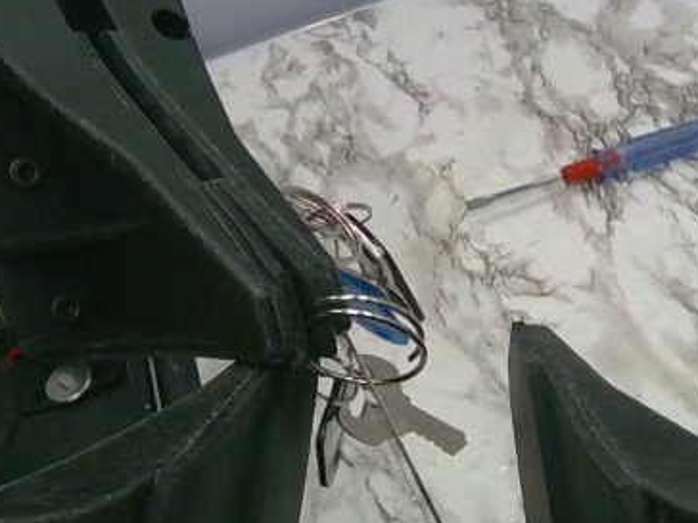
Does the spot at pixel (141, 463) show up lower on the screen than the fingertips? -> yes
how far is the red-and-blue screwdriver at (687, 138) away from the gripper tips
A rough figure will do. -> approximately 0.44 m
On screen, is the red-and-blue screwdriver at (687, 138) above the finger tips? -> yes
